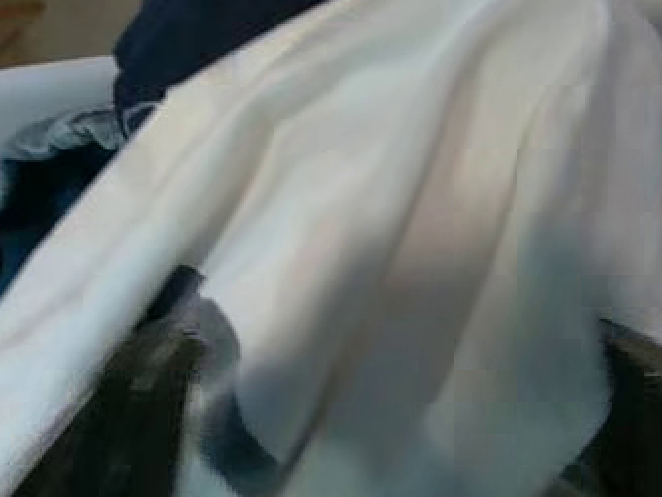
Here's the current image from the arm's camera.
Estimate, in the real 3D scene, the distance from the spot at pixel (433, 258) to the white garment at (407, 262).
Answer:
0.4 centimeters.
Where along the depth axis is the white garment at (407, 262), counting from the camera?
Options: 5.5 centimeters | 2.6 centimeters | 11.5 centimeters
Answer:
11.5 centimeters
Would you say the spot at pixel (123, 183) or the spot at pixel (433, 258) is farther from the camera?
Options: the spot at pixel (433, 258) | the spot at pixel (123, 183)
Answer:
the spot at pixel (123, 183)
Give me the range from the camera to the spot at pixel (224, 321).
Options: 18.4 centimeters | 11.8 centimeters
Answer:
11.8 centimeters
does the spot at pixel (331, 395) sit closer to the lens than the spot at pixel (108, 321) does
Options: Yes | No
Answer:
Yes
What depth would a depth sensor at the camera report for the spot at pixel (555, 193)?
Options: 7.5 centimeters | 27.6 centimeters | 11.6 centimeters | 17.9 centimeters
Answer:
11.6 centimeters
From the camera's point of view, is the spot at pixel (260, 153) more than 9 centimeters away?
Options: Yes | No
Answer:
Yes
